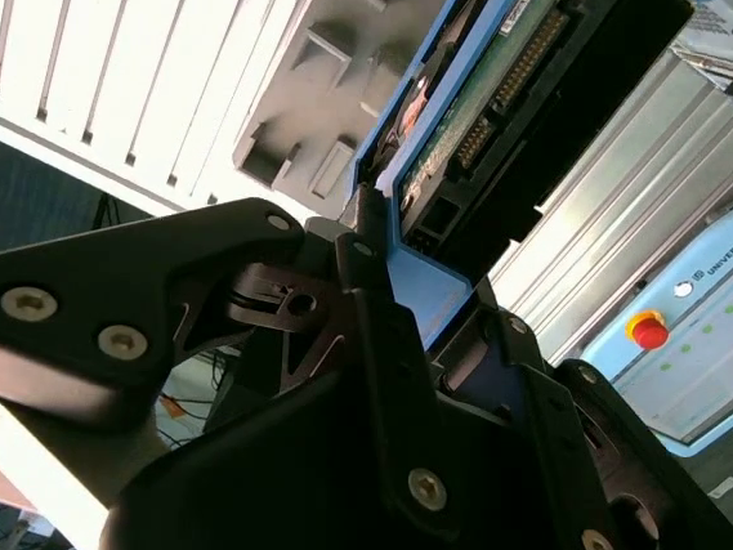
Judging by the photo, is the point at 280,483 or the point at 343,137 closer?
the point at 280,483

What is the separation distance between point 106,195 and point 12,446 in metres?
1.259

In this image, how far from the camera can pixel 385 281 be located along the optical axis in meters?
0.111

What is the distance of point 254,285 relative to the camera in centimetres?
10.6

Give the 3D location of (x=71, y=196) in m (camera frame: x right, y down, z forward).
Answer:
(-0.784, -0.209, 1.362)

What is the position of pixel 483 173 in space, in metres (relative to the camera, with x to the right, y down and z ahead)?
(0.030, -0.026, 0.128)

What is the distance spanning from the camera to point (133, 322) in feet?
0.243

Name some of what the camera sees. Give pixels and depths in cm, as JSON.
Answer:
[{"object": "disk", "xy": [481, 116], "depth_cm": 12.4}]

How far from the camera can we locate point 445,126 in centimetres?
14.7

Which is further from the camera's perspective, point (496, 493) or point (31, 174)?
point (31, 174)

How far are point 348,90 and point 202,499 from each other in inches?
15.67

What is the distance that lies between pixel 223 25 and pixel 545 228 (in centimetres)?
33.0

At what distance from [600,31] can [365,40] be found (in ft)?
1.052

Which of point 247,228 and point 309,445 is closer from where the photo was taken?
point 309,445

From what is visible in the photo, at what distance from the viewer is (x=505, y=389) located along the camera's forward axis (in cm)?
10.7

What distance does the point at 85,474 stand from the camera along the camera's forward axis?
0.064 m

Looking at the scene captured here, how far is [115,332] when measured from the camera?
0.235 ft

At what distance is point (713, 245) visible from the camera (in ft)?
1.433
